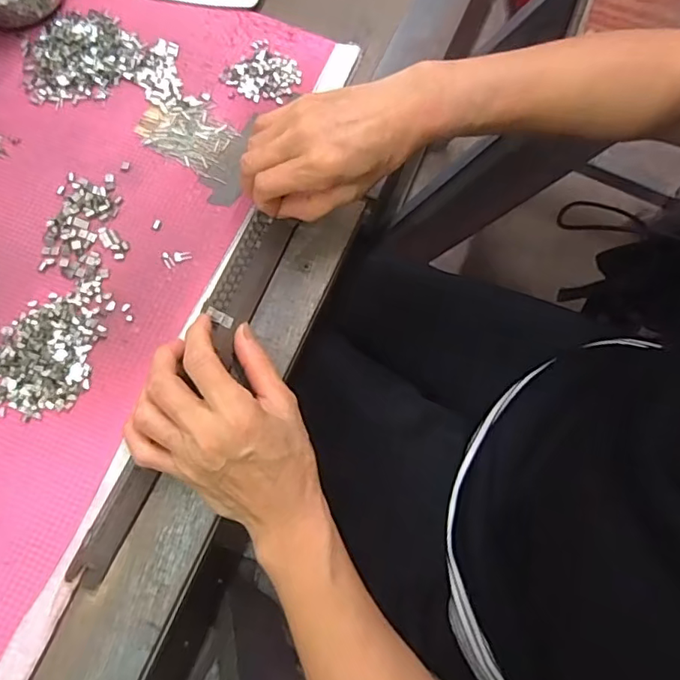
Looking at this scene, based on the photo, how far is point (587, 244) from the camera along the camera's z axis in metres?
1.18

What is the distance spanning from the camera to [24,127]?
15.04 inches

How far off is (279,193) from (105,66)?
213 mm

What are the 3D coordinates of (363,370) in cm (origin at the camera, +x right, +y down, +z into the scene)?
(1.9, 2.7, 54.8)

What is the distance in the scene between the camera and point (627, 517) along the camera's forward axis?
0.997 feet

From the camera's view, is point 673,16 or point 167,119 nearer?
point 167,119

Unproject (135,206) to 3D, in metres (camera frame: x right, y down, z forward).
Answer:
(-0.159, -0.103, 0.381)

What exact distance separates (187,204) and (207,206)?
0.01 m

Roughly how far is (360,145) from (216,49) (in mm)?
205

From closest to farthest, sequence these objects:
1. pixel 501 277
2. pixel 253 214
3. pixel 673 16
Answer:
pixel 253 214, pixel 673 16, pixel 501 277

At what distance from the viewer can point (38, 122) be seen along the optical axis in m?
0.39

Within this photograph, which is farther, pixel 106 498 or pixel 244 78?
pixel 244 78

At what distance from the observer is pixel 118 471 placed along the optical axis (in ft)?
1.11

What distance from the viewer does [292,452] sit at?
13.23 inches

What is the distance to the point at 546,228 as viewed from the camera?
1195 millimetres

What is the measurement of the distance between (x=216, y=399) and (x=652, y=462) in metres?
0.23

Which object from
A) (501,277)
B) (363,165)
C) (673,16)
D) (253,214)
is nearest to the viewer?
(363,165)

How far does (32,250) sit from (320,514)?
27.4 cm

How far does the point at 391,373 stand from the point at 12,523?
362 mm

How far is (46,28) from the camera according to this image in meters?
0.40

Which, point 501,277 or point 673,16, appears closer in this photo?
point 673,16

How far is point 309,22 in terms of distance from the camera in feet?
1.46

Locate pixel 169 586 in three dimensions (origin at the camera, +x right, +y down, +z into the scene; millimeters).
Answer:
(-110, 151, 344)
